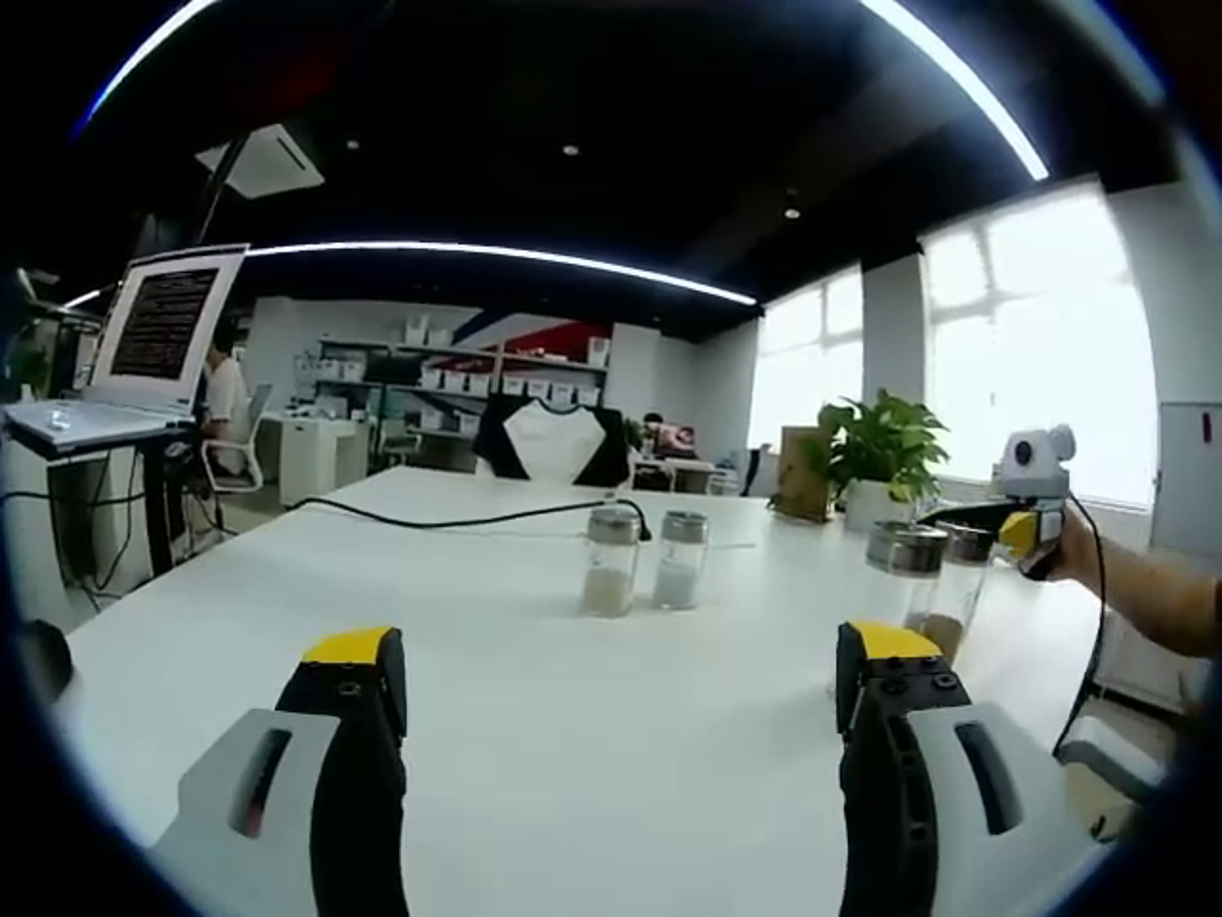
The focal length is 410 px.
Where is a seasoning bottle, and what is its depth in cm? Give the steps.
Position in the image: (613, 530)
Edge pixels: (588, 560), (636, 563)
Span in pixels = √((636 - 588)² + (563 - 560)²) = 48 px
True span ≈ 4.1 cm
Distance = focal length × true span / span in pixels = 410 × 4.1 / 48 = 35.0 cm
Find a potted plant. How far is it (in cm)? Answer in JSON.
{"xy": [884, 447], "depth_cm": 82.4}
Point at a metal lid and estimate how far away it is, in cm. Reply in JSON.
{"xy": [905, 549], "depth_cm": 19.0}
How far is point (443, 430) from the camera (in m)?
4.750
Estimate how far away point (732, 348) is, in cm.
486.6
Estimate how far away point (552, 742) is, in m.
0.164
